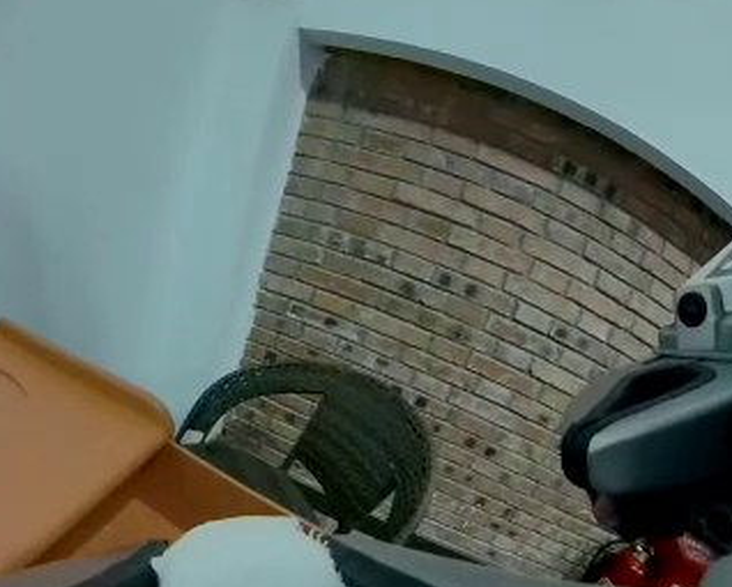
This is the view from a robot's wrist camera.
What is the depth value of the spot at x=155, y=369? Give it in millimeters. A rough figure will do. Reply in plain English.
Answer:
From the viewpoint of this photo, the spot at x=155, y=369 is 852 mm away.
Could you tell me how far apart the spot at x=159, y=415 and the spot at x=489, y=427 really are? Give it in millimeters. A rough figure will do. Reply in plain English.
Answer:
The real-world distance between the spot at x=159, y=415 and the spot at x=489, y=427 is approximately 1111 mm.
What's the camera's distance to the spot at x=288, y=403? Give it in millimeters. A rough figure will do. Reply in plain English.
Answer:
The spot at x=288, y=403 is at a depth of 1087 mm.
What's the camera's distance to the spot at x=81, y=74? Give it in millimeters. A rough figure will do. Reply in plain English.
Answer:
The camera sees the spot at x=81, y=74 at a depth of 401 mm.
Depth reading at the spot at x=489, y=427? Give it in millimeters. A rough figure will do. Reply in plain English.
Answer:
The range from the camera to the spot at x=489, y=427 is 1071 mm.
